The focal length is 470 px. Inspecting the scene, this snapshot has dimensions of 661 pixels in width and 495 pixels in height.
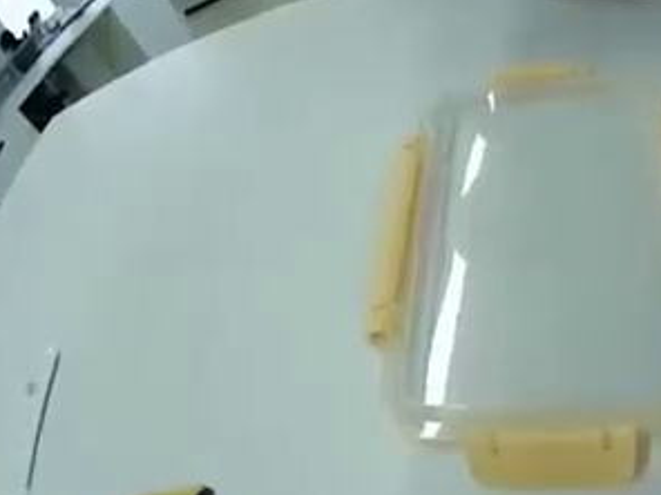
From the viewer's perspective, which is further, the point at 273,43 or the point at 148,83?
the point at 148,83

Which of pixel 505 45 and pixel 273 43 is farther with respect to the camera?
pixel 273 43

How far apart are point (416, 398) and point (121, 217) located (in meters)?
0.34

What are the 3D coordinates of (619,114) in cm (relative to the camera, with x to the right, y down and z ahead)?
(15.2, -7.6, 21.4)

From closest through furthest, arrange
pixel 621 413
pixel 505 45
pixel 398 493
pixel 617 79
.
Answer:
pixel 621 413 < pixel 398 493 < pixel 617 79 < pixel 505 45

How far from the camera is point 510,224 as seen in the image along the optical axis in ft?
0.69

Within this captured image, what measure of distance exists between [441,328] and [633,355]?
0.270 ft

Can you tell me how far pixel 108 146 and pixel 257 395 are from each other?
459mm

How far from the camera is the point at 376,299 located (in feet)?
0.71

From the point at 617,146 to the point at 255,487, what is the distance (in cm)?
24.7

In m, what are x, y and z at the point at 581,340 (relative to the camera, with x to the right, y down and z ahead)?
(0.097, 0.037, 0.164)

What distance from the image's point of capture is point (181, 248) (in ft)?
1.09

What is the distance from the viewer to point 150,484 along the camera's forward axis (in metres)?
0.24

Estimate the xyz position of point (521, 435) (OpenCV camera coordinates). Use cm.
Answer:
(6.6, 6.9, 15.2)

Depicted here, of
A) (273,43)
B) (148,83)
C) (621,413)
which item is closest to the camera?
(621,413)

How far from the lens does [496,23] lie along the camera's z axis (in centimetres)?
31.4

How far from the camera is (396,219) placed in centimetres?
24.3

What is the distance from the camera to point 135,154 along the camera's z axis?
0.48 metres

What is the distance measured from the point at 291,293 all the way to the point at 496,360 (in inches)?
4.65

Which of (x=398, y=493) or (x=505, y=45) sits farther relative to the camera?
(x=505, y=45)

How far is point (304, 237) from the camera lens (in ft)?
0.89

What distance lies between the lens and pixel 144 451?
0.25 metres

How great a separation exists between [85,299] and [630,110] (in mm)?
430
